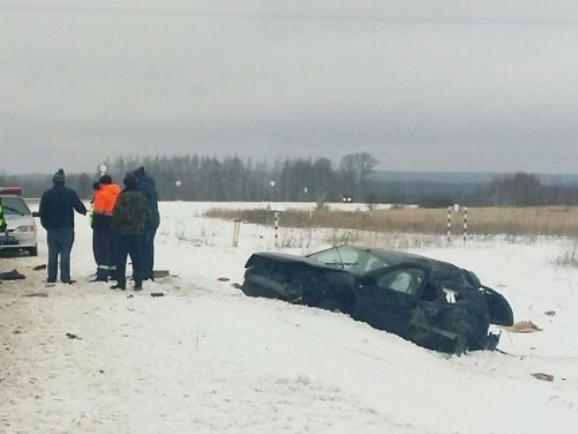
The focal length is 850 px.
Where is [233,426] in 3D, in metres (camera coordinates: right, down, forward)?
(-0.45, 1.71, 6.93)

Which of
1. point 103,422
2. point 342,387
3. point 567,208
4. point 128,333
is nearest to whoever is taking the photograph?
point 103,422

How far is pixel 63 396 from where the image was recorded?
7.52 m

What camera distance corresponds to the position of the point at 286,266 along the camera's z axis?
13.9 m

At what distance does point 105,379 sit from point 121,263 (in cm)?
554

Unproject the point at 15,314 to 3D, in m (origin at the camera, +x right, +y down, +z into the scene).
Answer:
(-3.70, 1.32, 11.38)

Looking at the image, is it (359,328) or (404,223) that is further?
(404,223)

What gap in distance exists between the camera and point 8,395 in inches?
296

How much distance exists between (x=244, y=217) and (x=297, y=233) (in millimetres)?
11475

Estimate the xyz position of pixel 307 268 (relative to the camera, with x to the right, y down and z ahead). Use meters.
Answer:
(0.30, 0.83, 13.64)

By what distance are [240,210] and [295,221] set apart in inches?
424

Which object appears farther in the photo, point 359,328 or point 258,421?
point 359,328

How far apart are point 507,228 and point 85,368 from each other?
3077 cm

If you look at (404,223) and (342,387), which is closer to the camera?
(342,387)

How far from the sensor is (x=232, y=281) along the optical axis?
17.3 m

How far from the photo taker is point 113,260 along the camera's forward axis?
48.1 feet

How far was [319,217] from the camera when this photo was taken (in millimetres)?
39519

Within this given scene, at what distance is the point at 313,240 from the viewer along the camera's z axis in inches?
1164

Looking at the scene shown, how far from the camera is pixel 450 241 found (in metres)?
31.6

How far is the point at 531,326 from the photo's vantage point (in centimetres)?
1780

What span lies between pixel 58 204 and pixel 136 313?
3.90 m

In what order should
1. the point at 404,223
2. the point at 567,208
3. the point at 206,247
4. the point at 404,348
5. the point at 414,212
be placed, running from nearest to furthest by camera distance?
the point at 404,348 → the point at 206,247 → the point at 404,223 → the point at 414,212 → the point at 567,208

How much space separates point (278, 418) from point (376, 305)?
6.28 m
